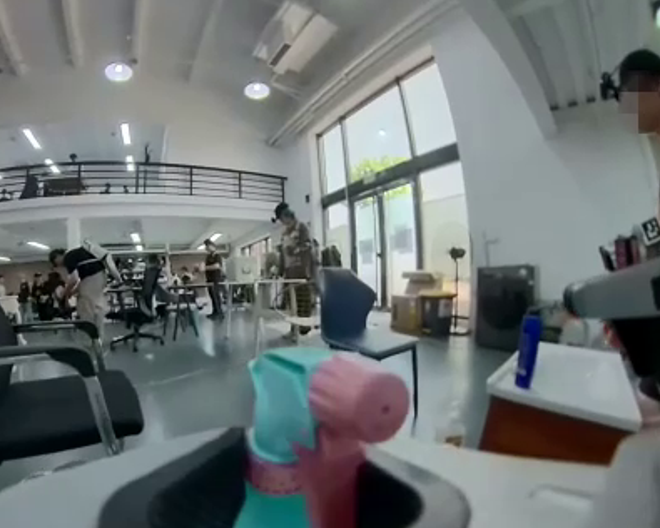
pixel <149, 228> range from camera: 4.816 m
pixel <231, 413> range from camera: 1.135 m
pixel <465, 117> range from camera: 3.258 m
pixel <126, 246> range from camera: 5.256 m
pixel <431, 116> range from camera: 3.864 m
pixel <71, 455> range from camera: 0.546 m
